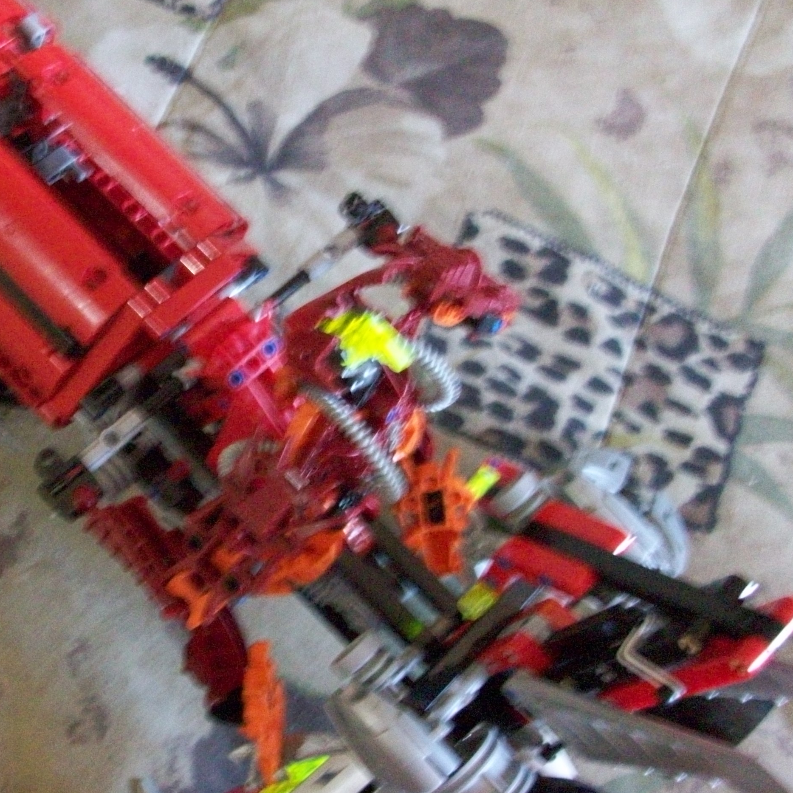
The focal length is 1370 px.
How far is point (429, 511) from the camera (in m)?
0.464
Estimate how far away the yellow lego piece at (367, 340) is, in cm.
46.2
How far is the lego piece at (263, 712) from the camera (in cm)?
45.8
